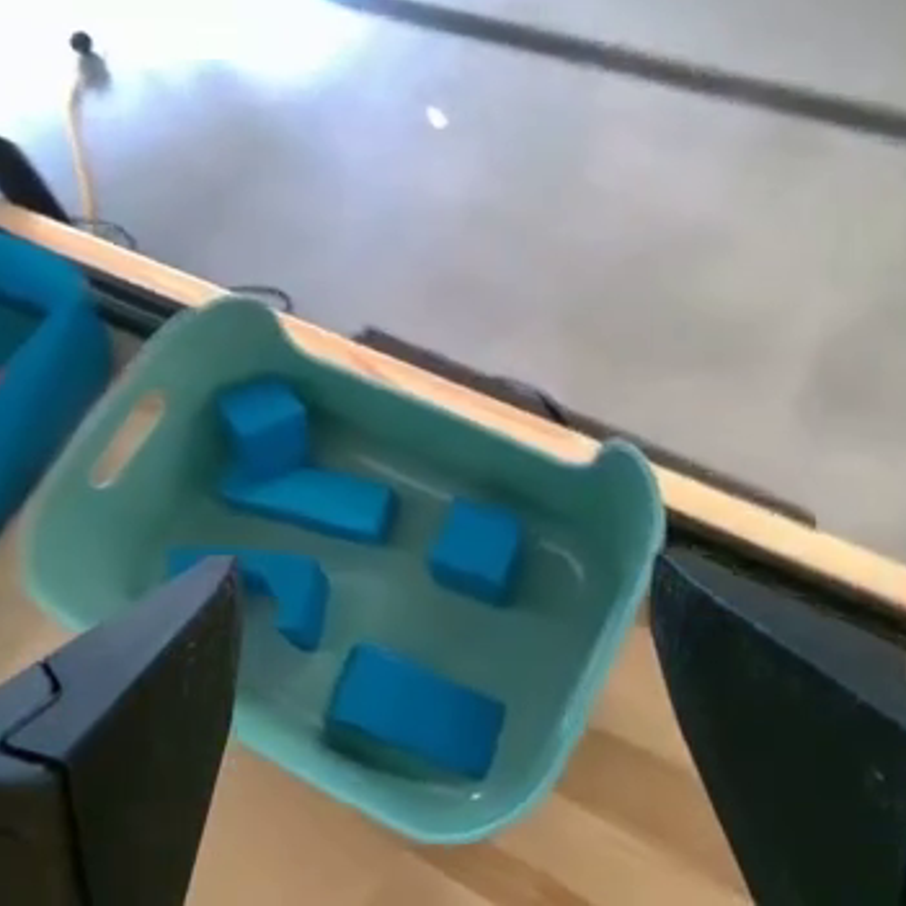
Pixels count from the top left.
Does the blue cube @ (478, 543) exceed the width that fits between gripper fingers opened to 10 mm? Return a boolean.
True
If the teal bin @ (122, 507) were picked up and set down at the blue cube @ (478, 543), which way would it have moved across the image: left or right?
Right.
